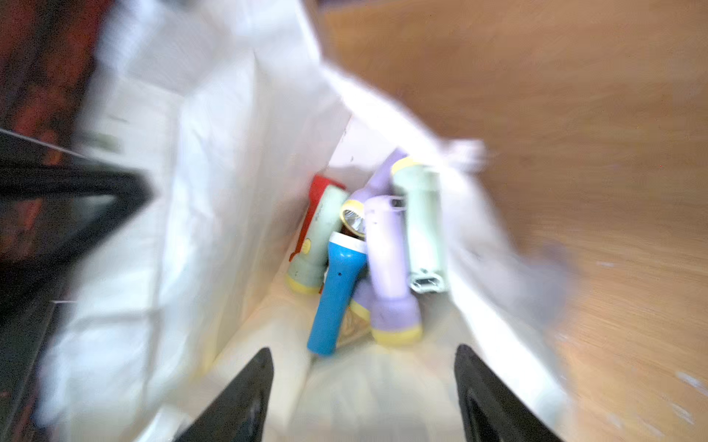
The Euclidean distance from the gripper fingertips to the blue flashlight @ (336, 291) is 16 cm.
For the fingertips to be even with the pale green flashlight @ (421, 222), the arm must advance 14 cm.
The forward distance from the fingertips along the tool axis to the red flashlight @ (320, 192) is 23 cm.
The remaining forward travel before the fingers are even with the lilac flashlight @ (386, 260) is 12 cm.
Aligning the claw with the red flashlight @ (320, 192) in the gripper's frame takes 5 cm to the left and 2 cm down.
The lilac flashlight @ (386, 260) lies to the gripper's right.
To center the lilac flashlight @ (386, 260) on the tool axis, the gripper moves 2 cm to the right and 4 cm down.
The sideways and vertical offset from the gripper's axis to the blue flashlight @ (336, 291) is 2 cm to the left and 9 cm down.
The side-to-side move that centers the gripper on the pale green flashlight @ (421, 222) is 5 cm to the right.
